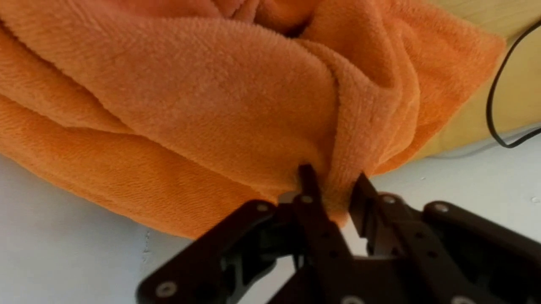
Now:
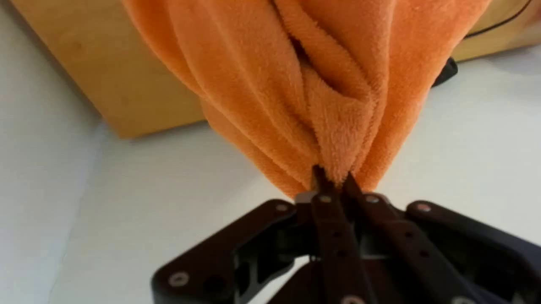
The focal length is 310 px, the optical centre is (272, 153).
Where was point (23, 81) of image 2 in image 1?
[18, 187]
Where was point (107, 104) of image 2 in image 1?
hidden
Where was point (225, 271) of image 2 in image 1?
on the gripper
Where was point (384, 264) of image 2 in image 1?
on the gripper
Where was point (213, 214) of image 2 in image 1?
out of view
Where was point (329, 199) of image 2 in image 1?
on the gripper
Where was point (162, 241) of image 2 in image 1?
out of view
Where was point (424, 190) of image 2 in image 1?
out of view
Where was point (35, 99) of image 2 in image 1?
[40, 210]
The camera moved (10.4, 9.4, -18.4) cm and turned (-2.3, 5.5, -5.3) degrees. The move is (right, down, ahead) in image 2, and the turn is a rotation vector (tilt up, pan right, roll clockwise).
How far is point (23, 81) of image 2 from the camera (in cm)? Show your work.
Same point in image 1: (18, 187)
Lens distortion: small
With the camera's turn undone = (18, 187) rotated by (2.3, -5.5, 5.3) degrees = (-37, 150)
Disparity in y = 150 − 81 = 69 px
Pixels from centre = 150 − 153 = -3 px
Depth = (focal length × move down − pixels from centre × move ahead) ÷ disparity = (310 × 9.4 − (-3) × (-18.4)) ÷ 69 = (2914 − 55.2) ÷ 69 = 2858.8 ÷ 69 = 41.4 cm
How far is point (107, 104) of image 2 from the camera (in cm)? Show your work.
Same point in image 1: hidden, so can't triangulate
Estimated depth ≈ 49.0 cm
